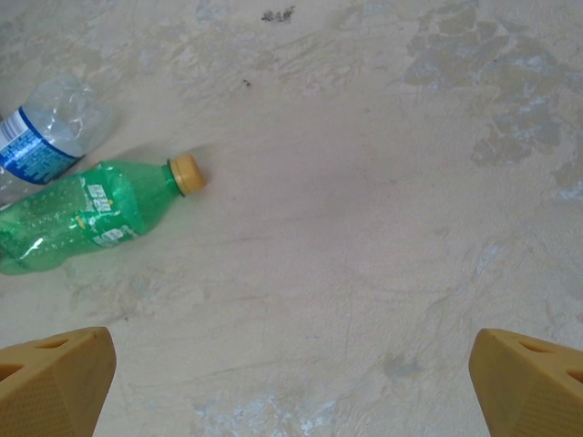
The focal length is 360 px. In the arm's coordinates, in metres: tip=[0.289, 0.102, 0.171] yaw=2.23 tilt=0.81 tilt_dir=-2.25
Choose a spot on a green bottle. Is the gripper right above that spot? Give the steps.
Green bottle: pixel (77, 218)
Spot straight below the gripper: (347, 337)
Offset right in the picture ≈ -0.179 m
Offset up in the picture ≈ 0.078 m
Picture right, in the arm's axes = (cos(yaw), sin(yaw)) = (cos(2.23), sin(2.23)) = (-0.612, 0.790)
Picture up, in the arm's axes = (-sin(yaw), cos(yaw)) = (-0.790, -0.612)
Move = offset right · picture right + offset up · picture up = -0.179 · (-0.612, 0.790) + 0.078 · (-0.790, -0.612) = (0.048, -0.189) m
Goal = tip + move = (0.289, 0.102) + (0.048, -0.189) = (0.337, -0.087) m
Distance to move = √(0.048² + (-0.189)²) = 0.195 m
Lined up (within 0.02 m)? 0.195 ≥ 0.02, so no
